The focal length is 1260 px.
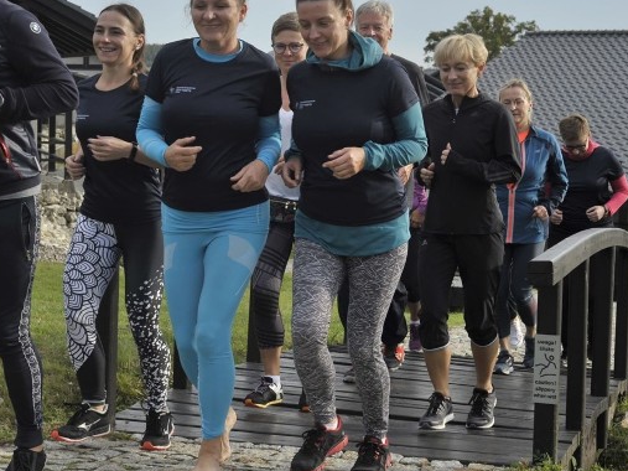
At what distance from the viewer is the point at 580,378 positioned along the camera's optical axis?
672 cm

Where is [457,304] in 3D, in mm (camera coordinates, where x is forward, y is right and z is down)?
(16903, 1911, 913)

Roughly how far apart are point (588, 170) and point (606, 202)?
27 centimetres

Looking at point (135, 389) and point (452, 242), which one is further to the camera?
point (135, 389)

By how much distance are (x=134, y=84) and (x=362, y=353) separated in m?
1.72

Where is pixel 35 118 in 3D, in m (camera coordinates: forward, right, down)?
(4.90, -1.10, -0.46)

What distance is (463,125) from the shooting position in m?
6.62

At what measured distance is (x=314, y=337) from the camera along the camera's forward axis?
5402mm

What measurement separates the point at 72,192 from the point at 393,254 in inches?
753

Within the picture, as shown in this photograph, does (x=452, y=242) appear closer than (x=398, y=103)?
No

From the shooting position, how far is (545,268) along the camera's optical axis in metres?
5.88

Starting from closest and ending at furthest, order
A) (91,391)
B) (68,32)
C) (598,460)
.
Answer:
(91,391) < (598,460) < (68,32)

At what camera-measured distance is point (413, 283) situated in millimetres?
8269

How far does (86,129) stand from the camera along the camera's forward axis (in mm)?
5965

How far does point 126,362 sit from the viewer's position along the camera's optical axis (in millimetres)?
8942

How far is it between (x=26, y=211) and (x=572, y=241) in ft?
9.98

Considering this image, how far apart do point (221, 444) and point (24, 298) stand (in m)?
1.05

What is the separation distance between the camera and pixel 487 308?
6.52 metres

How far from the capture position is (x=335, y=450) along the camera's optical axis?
5793 millimetres

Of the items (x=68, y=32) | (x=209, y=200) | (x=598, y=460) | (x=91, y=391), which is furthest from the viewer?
(x=68, y=32)

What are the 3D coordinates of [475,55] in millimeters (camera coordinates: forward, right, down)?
(6481, 827, -927)

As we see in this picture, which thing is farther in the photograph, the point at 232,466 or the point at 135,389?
the point at 135,389

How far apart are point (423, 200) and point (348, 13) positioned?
2.91m
